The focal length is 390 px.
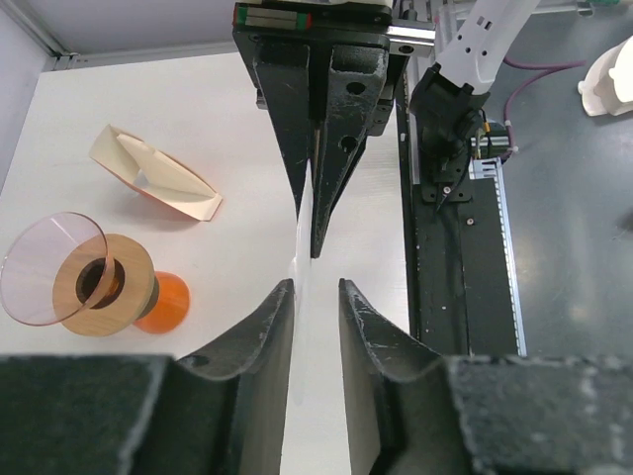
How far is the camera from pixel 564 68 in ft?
1.98

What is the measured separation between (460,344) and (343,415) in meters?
0.17

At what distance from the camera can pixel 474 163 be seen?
57.3 centimetres

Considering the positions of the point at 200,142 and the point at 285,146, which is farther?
the point at 200,142

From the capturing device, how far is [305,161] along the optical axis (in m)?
0.19

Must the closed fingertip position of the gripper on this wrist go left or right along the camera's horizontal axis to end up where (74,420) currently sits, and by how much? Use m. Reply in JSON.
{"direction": "left", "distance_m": 0.018}

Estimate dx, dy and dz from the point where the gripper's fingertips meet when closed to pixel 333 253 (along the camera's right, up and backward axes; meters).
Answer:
(0.022, -0.002, -0.410)

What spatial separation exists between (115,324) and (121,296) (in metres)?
0.03

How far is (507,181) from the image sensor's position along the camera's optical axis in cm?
55.9

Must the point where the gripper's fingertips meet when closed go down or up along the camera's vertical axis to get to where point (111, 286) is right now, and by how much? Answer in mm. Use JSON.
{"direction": "down", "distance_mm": 33}

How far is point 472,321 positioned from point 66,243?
0.49m

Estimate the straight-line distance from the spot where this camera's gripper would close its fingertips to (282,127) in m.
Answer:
0.08

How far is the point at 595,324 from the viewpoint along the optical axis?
48.1cm

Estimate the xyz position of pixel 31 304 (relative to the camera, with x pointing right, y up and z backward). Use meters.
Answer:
(-0.292, -0.065, -0.387)

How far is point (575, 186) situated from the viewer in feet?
1.78

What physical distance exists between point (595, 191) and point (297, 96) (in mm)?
546

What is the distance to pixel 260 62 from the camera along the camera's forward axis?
15.0 centimetres

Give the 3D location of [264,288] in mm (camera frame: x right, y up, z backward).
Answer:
(-80, -69, -557)

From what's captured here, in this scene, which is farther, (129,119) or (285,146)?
(129,119)

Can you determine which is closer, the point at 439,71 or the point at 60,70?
the point at 439,71

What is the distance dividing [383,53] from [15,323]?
68.9 cm

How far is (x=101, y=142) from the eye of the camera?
0.53 meters

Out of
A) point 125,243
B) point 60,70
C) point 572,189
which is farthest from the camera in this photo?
point 60,70

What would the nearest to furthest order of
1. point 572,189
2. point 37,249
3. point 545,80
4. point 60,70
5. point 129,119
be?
point 37,249
point 572,189
point 545,80
point 129,119
point 60,70

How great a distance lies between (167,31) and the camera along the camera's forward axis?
2.513 ft

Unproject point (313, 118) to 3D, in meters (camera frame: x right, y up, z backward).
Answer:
(-0.003, 0.056, -0.176)

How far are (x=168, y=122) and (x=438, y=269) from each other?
20.45 inches
